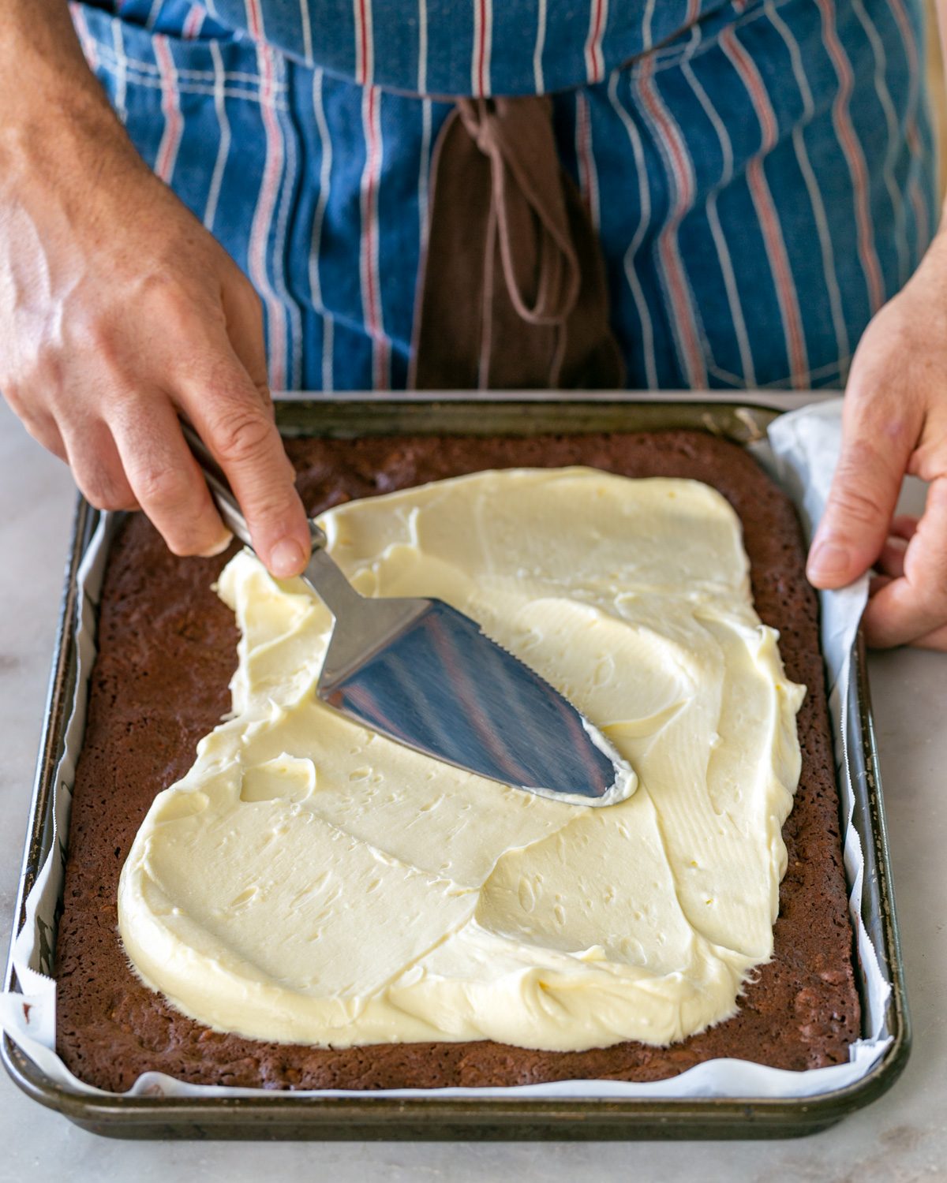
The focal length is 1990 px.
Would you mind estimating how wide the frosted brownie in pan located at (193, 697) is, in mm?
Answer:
227 millimeters
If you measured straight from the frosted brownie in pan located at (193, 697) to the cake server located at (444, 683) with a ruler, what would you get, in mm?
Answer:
81 millimeters
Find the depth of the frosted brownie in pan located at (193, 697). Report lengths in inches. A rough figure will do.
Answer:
25 inches
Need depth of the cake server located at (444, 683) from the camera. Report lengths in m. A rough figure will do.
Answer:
0.61 meters
